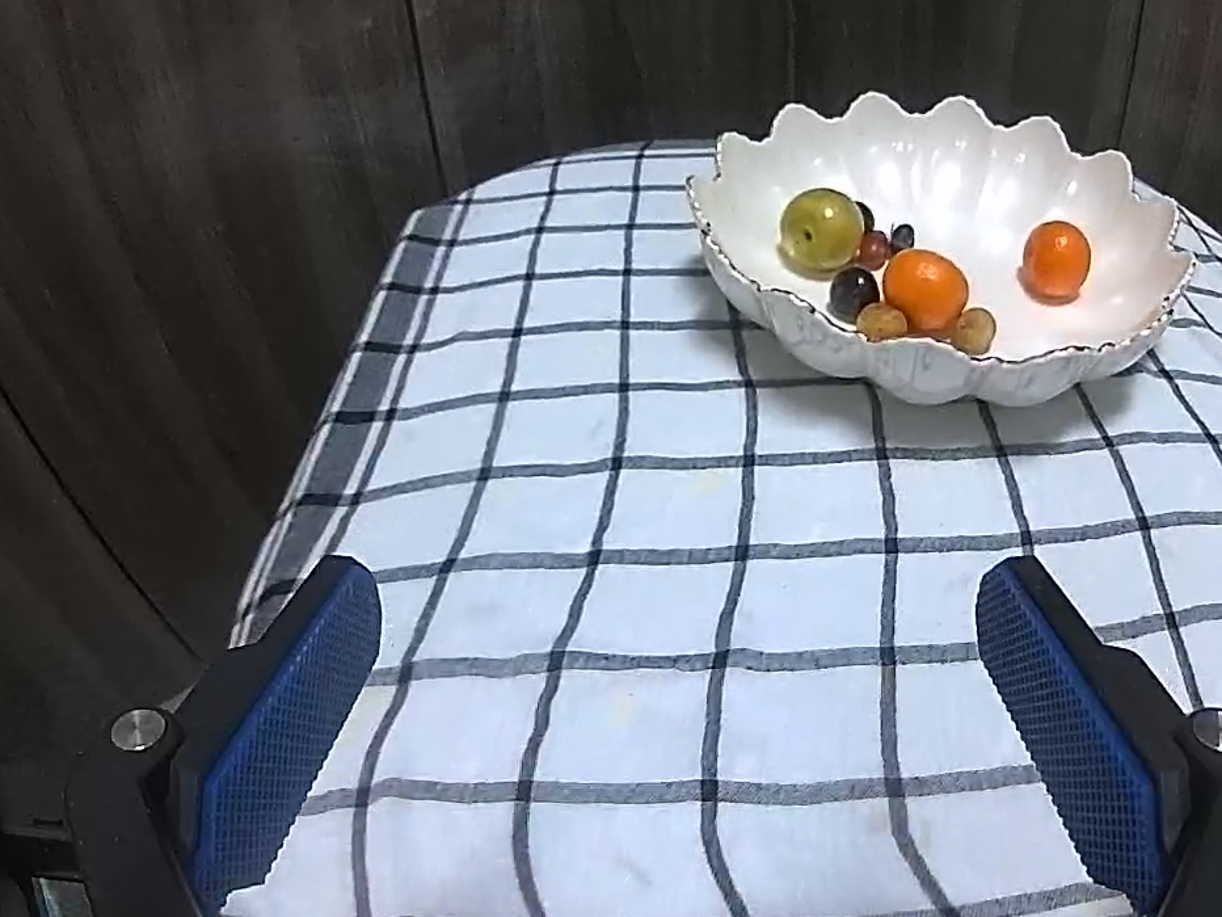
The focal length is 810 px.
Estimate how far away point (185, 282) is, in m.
0.512
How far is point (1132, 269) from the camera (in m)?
0.413
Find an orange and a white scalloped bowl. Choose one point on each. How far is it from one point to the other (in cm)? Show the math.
Orange: pixel (923, 282), depth ≈ 40.3 cm
White scalloped bowl: pixel (974, 181), depth ≈ 51.4 cm
Difference in the image plane ≈ 10.8 cm
Depth difference = 51.4 − 40.3 = 11.1 cm
Distance = √(difference in the image plane² + depth difference²) = √(10.8² + 11.1²) = 15.5 cm
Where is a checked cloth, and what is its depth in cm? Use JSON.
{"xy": [675, 838], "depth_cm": 22.7}
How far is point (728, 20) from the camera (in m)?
0.780
